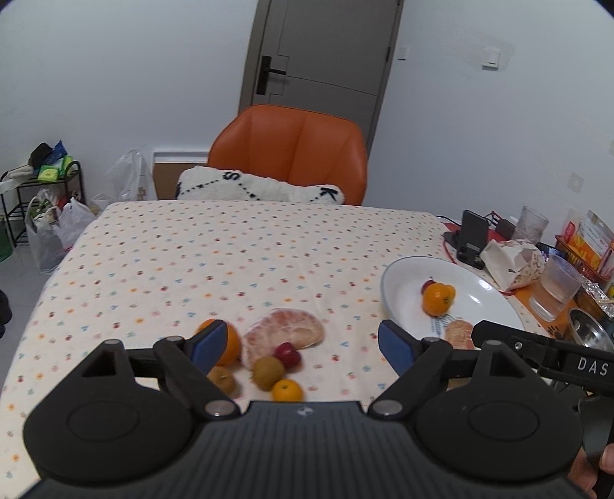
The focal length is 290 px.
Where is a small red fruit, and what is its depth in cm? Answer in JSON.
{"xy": [284, 352], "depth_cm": 23.4}
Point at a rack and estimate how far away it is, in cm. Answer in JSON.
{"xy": [65, 180], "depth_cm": 115.6}
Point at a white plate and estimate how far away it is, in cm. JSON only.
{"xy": [478, 302], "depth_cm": 34.9}
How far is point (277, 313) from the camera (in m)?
0.270
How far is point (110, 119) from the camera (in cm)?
125.5
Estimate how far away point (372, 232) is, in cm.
50.5
